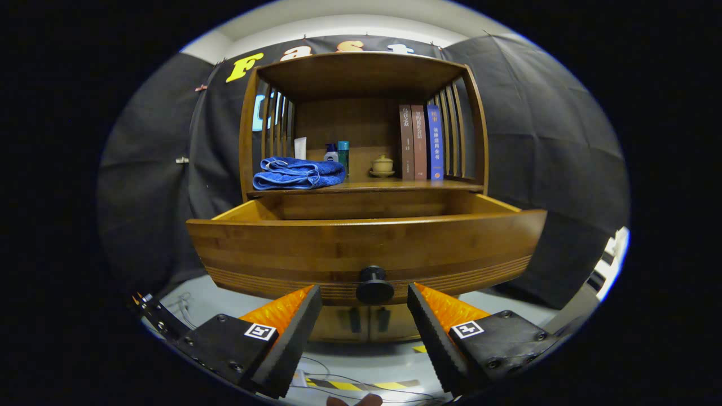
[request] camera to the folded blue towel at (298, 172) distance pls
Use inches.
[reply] ~14.4 in
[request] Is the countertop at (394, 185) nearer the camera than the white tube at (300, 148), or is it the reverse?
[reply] The countertop
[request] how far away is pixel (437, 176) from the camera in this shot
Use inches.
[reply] ~20.0 in
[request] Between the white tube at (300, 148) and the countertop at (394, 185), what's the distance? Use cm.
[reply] ~39.2 cm
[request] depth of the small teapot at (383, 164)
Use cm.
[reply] ~57.7 cm
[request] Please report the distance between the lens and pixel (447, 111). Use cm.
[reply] ~47.4 cm
